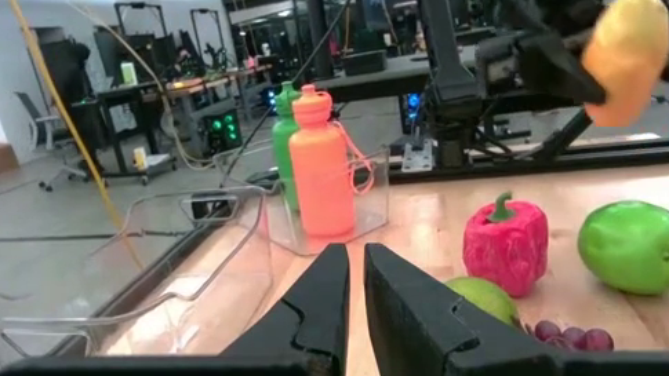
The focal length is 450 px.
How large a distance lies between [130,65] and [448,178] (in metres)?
3.92

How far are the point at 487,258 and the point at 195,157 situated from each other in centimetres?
437.8

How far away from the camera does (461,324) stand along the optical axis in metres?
0.07

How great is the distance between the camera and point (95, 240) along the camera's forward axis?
9.700 ft

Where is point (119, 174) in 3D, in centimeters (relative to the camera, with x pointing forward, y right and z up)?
(418.0, -207.3, 13.2)

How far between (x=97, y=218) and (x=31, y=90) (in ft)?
10.54

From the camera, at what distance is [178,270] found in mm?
569

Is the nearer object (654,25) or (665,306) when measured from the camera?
(654,25)

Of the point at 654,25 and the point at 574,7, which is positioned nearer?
the point at 654,25

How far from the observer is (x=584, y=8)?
0.39 meters

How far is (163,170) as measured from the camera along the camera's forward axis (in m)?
4.30

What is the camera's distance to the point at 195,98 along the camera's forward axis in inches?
185.59

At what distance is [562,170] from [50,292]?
2.56 m

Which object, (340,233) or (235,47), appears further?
(235,47)

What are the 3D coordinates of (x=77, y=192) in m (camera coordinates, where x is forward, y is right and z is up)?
(4.195, -2.495, -0.041)

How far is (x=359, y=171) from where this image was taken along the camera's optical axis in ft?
2.03

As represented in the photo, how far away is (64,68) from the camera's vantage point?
4.17 m

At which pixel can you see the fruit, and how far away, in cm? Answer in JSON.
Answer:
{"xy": [629, 40], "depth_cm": 33.3}
